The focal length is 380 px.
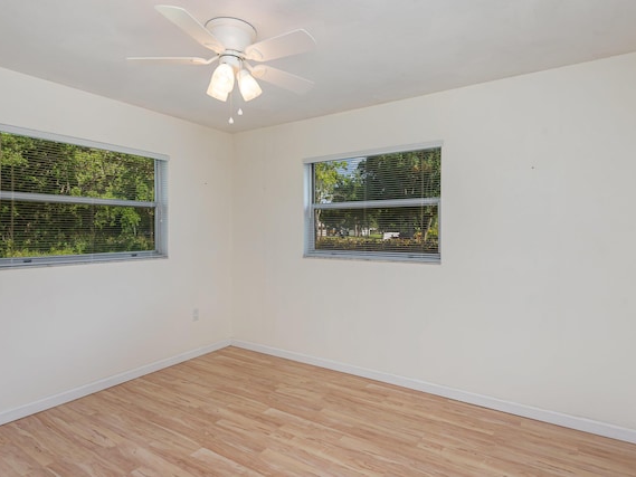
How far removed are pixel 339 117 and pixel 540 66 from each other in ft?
5.40

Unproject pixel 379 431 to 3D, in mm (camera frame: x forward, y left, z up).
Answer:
(2498, -408, -1278)

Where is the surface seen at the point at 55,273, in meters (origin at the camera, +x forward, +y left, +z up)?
(2.89, 1.98, -0.26)

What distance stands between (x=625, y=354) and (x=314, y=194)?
2.76 m

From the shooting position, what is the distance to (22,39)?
7.22 feet

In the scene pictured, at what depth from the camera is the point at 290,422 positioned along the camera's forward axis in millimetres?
2617

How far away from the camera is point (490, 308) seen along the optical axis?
9.17 ft

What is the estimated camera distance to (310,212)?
388 cm

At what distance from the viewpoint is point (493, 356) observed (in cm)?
279

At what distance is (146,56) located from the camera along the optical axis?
7.93 ft

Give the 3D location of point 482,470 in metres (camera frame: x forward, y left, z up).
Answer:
(2.08, -0.91, -1.29)

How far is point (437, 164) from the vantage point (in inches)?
122

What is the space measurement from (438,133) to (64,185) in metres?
2.97

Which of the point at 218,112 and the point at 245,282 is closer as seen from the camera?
the point at 218,112

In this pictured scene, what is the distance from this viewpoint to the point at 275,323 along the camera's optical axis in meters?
3.99

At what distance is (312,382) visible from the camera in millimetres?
3298

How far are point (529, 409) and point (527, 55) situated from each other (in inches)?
93.5

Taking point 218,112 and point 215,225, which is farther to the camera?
point 215,225

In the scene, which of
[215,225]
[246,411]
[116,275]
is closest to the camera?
[246,411]

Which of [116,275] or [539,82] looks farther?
[116,275]

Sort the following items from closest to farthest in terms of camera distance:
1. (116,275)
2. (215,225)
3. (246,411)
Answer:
(246,411) < (116,275) < (215,225)

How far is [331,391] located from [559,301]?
1.84 m

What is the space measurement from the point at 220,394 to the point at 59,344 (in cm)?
127
